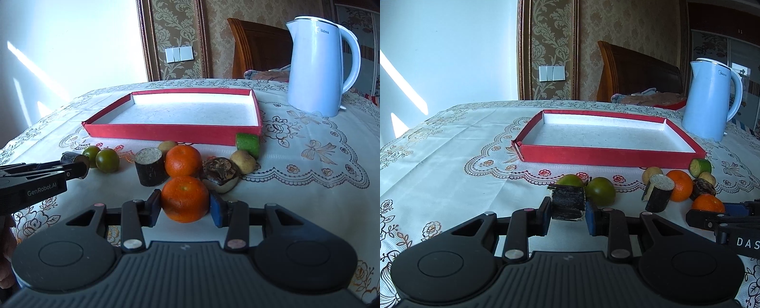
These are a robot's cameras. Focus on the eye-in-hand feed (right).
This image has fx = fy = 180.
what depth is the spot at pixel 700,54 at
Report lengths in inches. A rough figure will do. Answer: Approx. 97 in
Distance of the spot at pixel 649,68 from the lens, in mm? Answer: Approx. 1556 mm
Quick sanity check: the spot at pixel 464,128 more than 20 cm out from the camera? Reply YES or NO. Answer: YES
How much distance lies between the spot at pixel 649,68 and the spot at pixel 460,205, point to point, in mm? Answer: Approx. 1901 mm
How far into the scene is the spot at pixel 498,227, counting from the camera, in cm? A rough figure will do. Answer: Approx. 9 cm
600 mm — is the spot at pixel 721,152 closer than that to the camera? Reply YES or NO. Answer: YES
